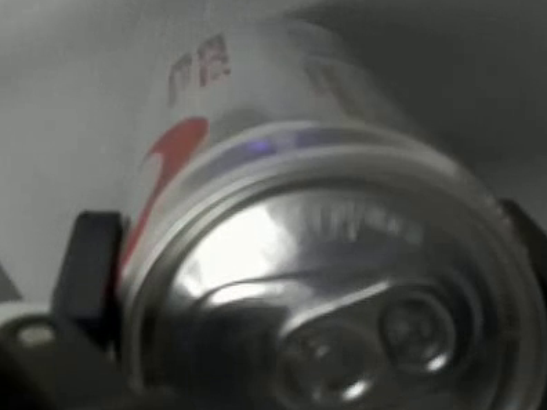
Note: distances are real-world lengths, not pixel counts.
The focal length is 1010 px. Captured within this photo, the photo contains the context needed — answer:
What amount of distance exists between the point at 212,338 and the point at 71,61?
149 millimetres

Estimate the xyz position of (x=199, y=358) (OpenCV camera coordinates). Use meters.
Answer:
(-0.010, 0.020, 0.131)

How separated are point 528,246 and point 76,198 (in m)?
0.151

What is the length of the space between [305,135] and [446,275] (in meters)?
0.025

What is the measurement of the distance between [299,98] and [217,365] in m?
0.044

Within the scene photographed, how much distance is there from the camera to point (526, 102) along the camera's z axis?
277 millimetres

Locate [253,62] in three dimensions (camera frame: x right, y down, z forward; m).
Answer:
(-0.004, -0.026, 0.185)

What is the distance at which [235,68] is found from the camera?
183 millimetres

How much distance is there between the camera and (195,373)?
0.132m

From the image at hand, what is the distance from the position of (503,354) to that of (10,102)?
167mm

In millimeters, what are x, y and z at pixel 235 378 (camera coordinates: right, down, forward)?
(-5, 22, 132)

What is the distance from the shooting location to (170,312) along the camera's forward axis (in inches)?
5.13

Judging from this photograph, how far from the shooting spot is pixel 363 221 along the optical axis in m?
0.130

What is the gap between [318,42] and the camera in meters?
0.211

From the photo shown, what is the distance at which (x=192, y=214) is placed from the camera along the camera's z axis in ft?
0.423

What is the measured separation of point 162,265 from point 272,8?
14.4 centimetres

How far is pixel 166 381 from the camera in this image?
5.20 inches

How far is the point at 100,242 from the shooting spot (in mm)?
148
